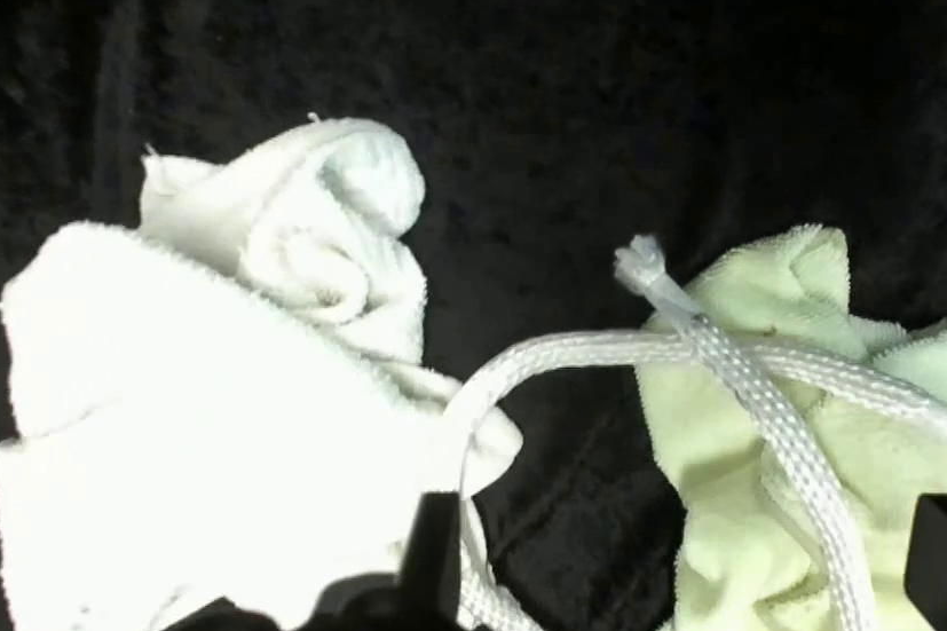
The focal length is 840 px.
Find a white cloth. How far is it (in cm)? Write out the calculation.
Position in the image: (228, 397)
Edges: (17, 436), (419, 365)
Size in the image = √((419 - 17)² + (436 - 365)²) = 408 px
Physical size ≈ 14.5 cm
Depth = focal length · physical size / size in the image = 840 · 14.5 / 408 = 29.9 cm
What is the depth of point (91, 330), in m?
0.276
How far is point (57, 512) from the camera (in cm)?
30.8
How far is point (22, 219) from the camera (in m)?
0.311
